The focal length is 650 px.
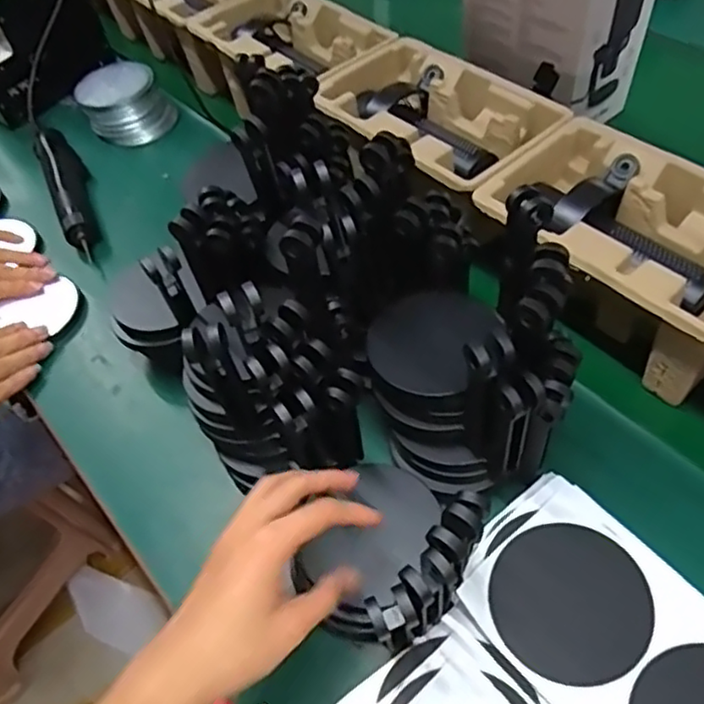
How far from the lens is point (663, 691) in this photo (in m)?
0.367

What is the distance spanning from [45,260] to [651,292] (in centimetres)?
56.8

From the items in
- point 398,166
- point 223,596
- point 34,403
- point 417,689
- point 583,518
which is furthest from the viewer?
point 34,403

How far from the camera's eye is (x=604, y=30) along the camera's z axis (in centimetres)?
63.5

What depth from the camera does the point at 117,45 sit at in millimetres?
925

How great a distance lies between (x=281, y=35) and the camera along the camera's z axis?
78.1 cm

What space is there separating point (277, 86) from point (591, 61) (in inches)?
13.00

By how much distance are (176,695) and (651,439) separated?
347 mm

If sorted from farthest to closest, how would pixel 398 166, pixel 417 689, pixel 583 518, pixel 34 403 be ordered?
pixel 34 403, pixel 398 166, pixel 583 518, pixel 417 689

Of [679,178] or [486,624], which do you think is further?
[679,178]

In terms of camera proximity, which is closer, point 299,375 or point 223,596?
point 223,596

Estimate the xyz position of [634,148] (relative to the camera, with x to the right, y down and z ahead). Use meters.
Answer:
(0.236, -0.170, 0.546)

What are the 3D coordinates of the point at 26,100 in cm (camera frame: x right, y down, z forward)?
(-41.4, -32.0, 83.0)

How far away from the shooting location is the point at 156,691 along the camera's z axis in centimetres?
32.1

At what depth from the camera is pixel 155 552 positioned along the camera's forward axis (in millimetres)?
507

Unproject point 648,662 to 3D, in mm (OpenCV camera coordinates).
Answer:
(171, 179, 376)

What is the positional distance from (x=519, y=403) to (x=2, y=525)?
121.6 cm

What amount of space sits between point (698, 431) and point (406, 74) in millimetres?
458

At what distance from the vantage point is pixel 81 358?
610mm

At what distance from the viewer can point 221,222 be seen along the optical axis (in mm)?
505

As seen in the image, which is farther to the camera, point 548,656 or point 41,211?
point 41,211

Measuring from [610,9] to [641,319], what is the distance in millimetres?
312

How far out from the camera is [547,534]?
42.6 cm
